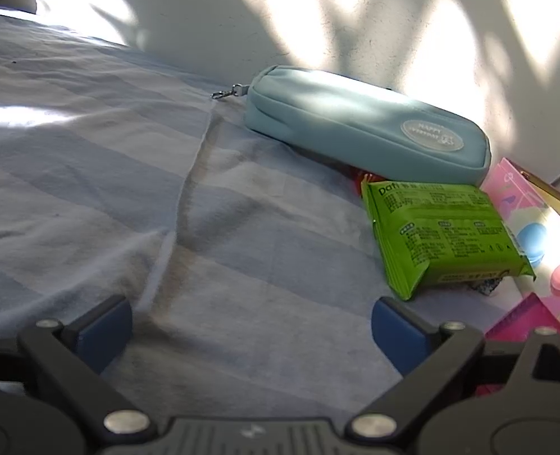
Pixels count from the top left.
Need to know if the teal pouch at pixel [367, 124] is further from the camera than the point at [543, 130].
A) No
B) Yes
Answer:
A
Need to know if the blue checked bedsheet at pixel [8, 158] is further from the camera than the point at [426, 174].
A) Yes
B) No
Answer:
B
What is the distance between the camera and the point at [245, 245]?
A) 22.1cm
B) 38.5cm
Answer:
A
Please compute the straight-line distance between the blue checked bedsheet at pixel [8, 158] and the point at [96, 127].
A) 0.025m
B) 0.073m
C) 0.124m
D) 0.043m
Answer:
B
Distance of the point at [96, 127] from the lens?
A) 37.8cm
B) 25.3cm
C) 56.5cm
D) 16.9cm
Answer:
B
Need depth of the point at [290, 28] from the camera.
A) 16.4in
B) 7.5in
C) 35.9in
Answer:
A
